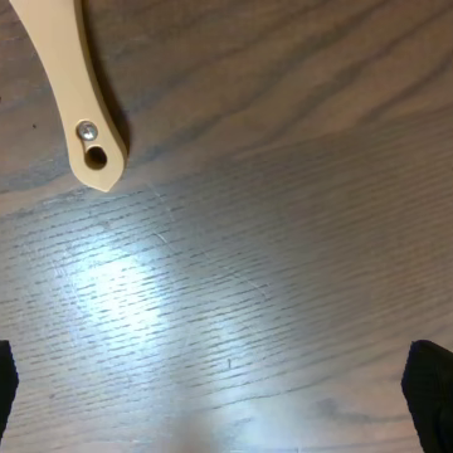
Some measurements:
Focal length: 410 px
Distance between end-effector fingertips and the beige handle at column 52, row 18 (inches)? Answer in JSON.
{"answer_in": 5.8}
